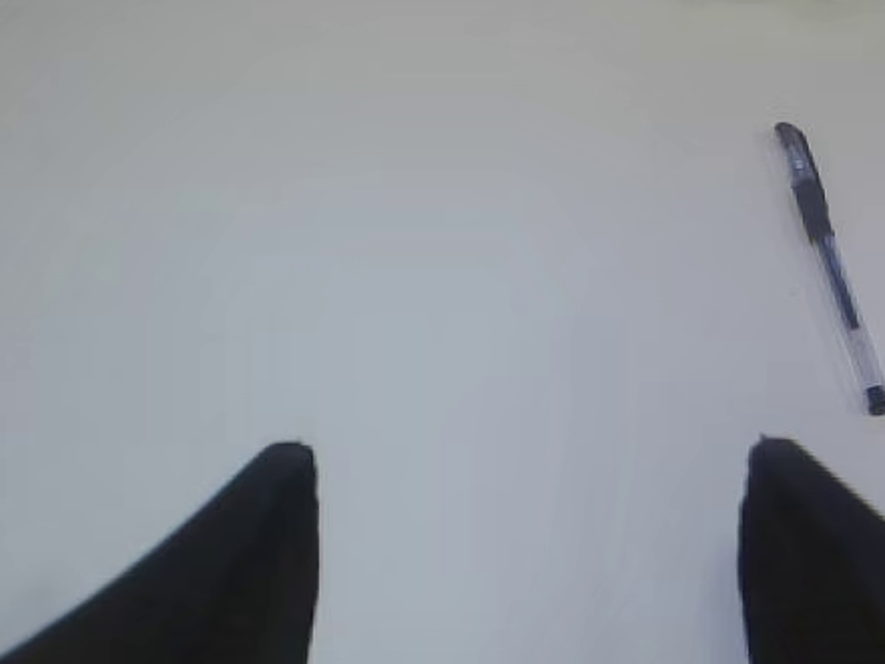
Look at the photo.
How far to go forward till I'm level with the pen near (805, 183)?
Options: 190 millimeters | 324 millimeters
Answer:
324 millimeters
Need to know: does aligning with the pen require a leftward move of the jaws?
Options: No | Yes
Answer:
No
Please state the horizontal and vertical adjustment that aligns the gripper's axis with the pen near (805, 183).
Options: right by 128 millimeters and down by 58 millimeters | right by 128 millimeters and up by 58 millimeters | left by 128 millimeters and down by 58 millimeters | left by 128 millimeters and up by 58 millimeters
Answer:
right by 128 millimeters and down by 58 millimeters
